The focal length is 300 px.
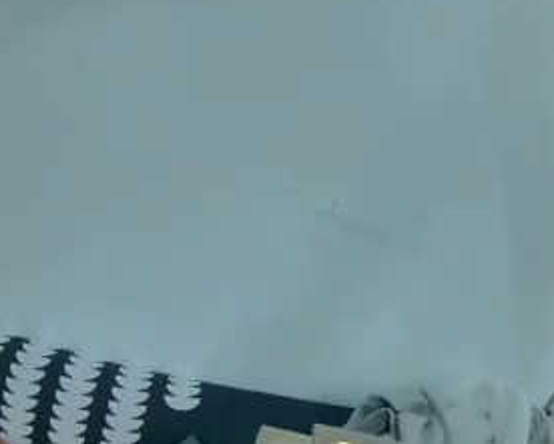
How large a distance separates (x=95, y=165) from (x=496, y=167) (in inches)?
23.99

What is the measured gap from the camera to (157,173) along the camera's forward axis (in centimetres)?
38.8

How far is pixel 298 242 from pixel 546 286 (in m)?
0.607

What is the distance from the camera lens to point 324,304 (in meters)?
0.432

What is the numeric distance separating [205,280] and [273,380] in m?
0.187

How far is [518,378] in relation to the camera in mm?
544

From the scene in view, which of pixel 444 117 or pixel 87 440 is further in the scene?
pixel 444 117

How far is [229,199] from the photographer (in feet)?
1.327

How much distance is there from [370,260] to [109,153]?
37.7 cm

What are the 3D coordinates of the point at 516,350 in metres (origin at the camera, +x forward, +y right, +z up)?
(0.528, 0.564, -0.265)

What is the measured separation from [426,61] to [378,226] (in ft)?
0.891

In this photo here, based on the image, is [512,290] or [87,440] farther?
[512,290]

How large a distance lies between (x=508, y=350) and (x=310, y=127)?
63.2 cm

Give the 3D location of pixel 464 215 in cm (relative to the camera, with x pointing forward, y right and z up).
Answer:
(47.0, 31.4, 2.8)

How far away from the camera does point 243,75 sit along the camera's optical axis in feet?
1.340

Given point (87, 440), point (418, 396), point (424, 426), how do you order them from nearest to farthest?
point (87, 440) → point (424, 426) → point (418, 396)

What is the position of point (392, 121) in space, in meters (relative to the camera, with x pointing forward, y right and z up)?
(0.439, 0.160, 0.154)

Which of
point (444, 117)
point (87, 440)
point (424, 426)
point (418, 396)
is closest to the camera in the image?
point (87, 440)

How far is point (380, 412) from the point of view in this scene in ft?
1.115

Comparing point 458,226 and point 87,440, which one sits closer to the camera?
point 87,440

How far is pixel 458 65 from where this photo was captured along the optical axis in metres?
0.452

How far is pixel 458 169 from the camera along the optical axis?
462 millimetres

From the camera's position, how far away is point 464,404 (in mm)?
392
